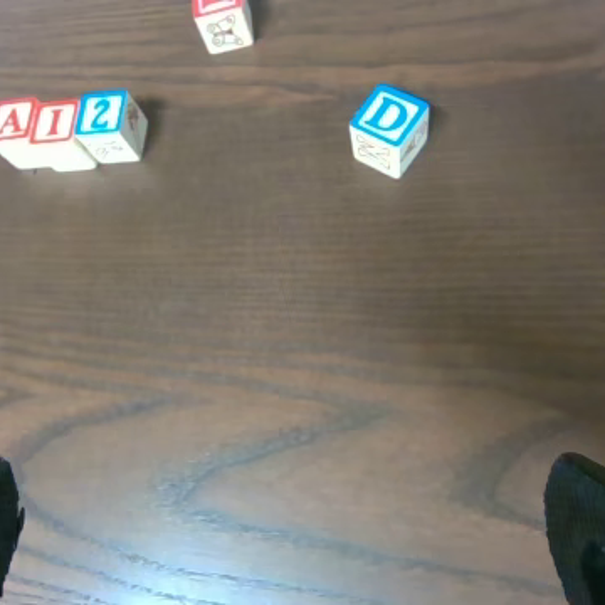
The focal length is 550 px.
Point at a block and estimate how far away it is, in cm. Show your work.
Pixel: (389, 125)
Opposite edges: (371, 165), (407, 94)
Size in the image = √((407 - 371)² + (165 - 94)²) = 80 px
Physical size ≈ 3.9 cm
Distance from the camera = focal length · physical size / size in the image = 550 · 3.9 / 80 = 26.8 cm
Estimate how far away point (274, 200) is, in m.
0.305
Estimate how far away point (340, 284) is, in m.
0.282
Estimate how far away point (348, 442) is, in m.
0.256
